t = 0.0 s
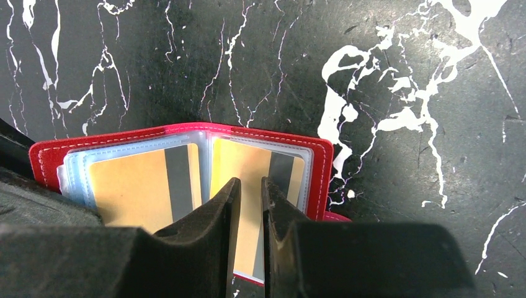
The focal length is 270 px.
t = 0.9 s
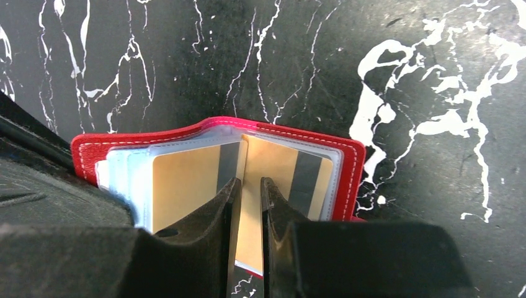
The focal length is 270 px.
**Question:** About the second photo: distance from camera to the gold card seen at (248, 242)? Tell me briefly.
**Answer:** Along the camera's viewing axis, the gold card seen at (248, 242) is 6.3 inches out.

